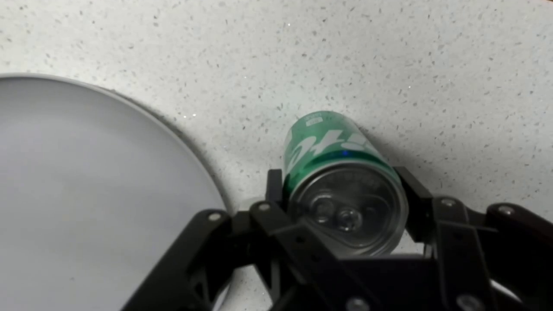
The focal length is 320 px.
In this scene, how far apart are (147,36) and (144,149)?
79 millimetres

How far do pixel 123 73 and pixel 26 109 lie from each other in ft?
0.247

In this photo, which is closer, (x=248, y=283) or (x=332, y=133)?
(x=332, y=133)

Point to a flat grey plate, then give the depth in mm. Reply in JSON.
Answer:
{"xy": [86, 194], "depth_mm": 247}

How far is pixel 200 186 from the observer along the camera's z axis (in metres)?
0.241

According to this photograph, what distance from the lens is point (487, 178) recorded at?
0.246 metres

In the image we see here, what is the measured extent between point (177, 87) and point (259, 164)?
8.2 cm

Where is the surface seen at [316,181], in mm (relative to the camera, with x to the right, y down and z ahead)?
(16, 13, 137)

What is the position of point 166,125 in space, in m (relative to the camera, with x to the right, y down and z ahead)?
(-0.083, -0.020, 0.232)

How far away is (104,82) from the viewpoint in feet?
0.730

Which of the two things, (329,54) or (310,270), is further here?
(329,54)

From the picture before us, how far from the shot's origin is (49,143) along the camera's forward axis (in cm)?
23.4

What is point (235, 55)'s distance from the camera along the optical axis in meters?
0.216

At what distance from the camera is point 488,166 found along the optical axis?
0.242 meters

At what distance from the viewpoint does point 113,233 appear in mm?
259

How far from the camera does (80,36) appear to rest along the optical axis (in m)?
0.212

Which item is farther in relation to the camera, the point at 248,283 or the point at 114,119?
the point at 248,283

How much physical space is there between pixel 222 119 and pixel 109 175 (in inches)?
3.89
